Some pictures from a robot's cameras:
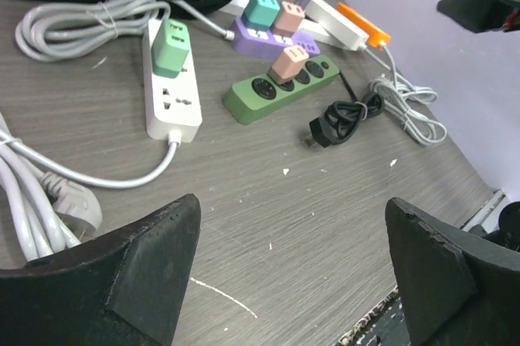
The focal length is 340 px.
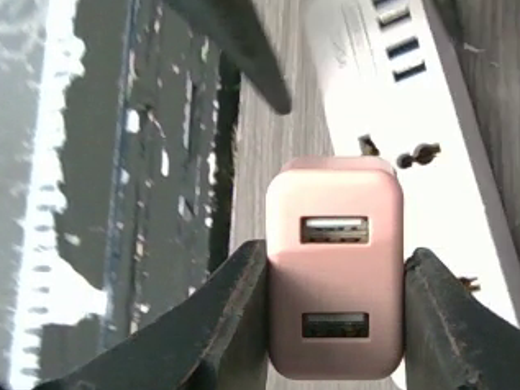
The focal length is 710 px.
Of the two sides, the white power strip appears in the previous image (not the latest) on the left.
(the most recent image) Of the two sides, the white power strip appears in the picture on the right.
